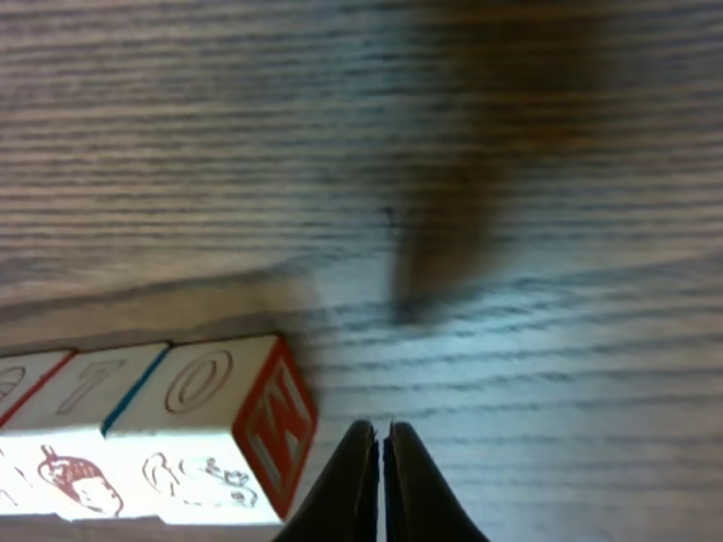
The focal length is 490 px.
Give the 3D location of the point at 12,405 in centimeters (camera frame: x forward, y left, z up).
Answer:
(11.6, 8.1, -3.1)

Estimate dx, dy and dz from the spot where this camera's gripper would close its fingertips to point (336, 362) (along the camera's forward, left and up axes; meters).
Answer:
(0.023, 0.009, 0.013)

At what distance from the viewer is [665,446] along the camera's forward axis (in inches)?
4.38

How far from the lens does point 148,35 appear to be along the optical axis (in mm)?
87

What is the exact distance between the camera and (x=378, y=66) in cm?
8.2

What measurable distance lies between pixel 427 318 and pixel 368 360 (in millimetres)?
19

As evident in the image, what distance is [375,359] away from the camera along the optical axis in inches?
4.53

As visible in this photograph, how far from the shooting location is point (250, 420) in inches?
3.89

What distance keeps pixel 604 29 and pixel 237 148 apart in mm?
66

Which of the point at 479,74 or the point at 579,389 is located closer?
the point at 479,74

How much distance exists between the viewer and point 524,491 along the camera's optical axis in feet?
0.42

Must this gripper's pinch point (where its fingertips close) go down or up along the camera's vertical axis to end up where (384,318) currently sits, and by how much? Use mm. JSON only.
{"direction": "up", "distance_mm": 24}

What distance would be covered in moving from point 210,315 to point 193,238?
2.1 cm

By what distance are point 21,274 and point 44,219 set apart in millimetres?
21

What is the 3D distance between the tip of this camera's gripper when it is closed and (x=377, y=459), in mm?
10

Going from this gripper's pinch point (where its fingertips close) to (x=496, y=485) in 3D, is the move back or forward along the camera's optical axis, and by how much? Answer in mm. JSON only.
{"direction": "forward", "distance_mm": 35}

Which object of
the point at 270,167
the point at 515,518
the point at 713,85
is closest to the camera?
the point at 713,85

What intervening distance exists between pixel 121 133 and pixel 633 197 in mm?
97

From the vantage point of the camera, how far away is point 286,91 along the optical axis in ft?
0.28

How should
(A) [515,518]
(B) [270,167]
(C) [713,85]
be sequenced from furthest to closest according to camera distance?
1. (A) [515,518]
2. (B) [270,167]
3. (C) [713,85]

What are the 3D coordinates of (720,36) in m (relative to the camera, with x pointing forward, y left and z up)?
(0.070, -0.053, 0.035)

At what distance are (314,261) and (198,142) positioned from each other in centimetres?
3.3

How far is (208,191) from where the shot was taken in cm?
10.1

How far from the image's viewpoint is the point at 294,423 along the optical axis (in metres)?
0.12

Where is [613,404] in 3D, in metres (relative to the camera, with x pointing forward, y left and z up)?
(0.108, -0.057, -0.030)

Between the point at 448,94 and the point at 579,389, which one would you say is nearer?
the point at 448,94

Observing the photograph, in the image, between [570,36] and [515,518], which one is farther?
[515,518]
